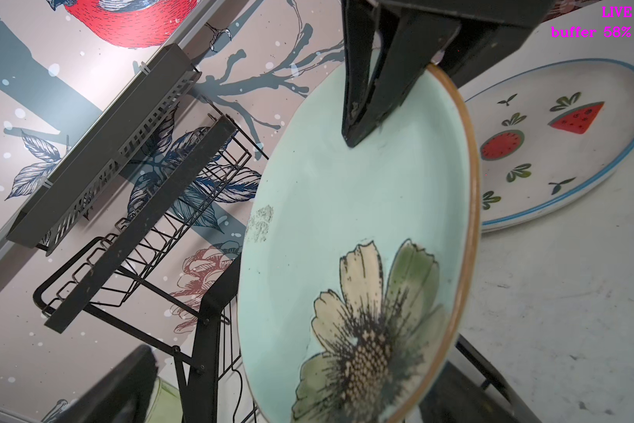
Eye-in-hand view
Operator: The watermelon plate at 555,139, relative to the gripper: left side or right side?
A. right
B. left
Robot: A. right
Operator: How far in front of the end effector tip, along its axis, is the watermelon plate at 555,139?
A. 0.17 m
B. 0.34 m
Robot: A. 0.17 m
